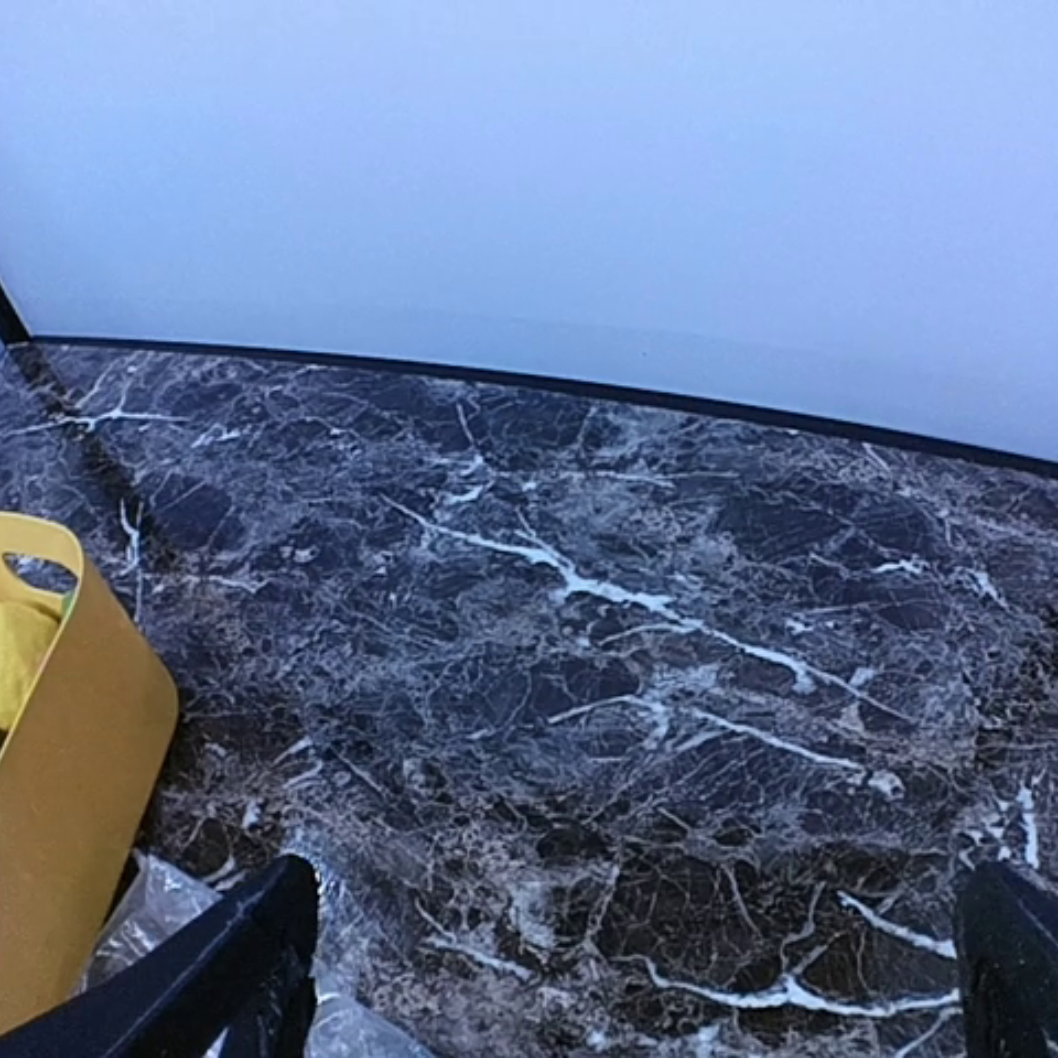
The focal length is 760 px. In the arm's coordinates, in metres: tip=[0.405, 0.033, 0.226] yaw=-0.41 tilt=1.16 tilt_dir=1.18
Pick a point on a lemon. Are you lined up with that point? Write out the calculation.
Lemon: pixel (7, 638)
Spot straight below the gripper: (675, 1018)
Gap right in the picture ≈ -0.358 m
Gap up in the picture ≈ 0.140 m
Picture right, in the arm's axes = (cos(yaw), sin(yaw)) = (cos(-0.41), sin(-0.41)) = (0.917, -0.399)
Picture up, in the arm's axes = (-sin(yaw), cos(yaw)) = (0.399, 0.917)
Move = gap right · picture right + gap up · picture up = -0.358 · (0.917, -0.399) + 0.140 · (0.399, 0.917) = (-0.272, 0.271) m
Target = tip + move = (0.405, 0.033) + (-0.272, 0.271) = (0.133, 0.304) m
Length of the move = √((-0.272)² + 0.271²) = 0.384 m
Lined up (within 0.02 m)? 0.384 ≥ 0.02, so no
